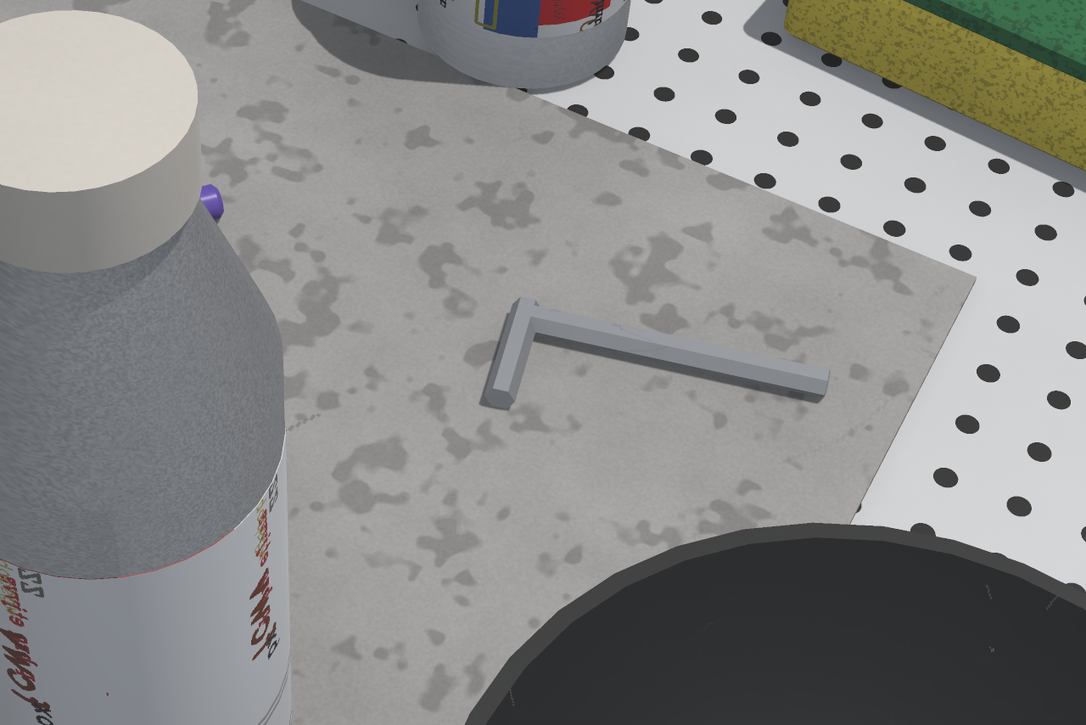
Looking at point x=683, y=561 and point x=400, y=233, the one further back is point x=400, y=233.
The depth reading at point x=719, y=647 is 348 mm.
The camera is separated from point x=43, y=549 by 264 mm.
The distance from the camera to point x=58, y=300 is 242 mm.
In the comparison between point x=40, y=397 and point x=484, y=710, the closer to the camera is point x=40, y=397.
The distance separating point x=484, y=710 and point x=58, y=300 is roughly 108 mm.
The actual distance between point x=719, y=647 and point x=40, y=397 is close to 140 mm.
